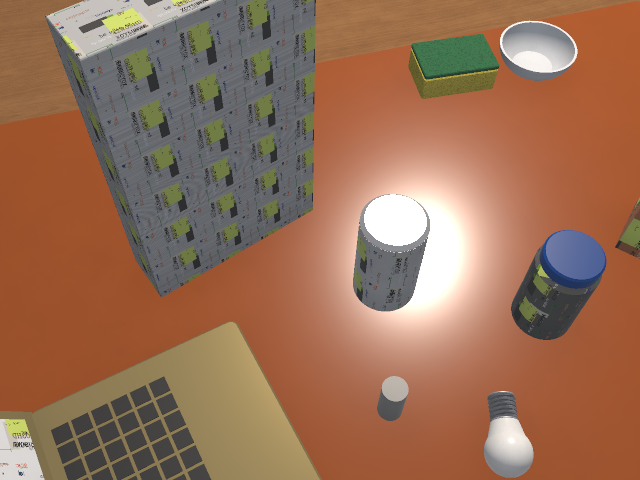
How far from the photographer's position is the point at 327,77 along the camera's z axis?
0.933m

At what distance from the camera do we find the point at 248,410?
2.183 ft

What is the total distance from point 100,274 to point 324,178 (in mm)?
276

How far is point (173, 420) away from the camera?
0.658 metres

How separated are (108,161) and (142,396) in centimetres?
22.9

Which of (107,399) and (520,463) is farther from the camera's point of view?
(107,399)

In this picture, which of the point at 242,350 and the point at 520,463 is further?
the point at 242,350

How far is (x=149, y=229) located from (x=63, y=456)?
0.715ft

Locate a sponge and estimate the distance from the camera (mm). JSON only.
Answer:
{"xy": [452, 66], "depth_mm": 890}

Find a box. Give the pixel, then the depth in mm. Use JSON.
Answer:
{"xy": [195, 121], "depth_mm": 587}

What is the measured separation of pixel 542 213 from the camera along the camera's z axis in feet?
2.673

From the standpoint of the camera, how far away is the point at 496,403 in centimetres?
65.6

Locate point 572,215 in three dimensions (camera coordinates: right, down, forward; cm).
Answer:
(29.0, -2.8, 81.4)

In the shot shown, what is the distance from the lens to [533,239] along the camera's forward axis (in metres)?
0.794

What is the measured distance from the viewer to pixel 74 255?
772mm

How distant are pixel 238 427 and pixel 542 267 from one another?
31.6 cm

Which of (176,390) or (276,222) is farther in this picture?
(276,222)

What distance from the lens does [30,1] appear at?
211.6 cm

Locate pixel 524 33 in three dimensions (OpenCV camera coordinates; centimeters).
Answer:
(27.6, -27.9, 95.7)
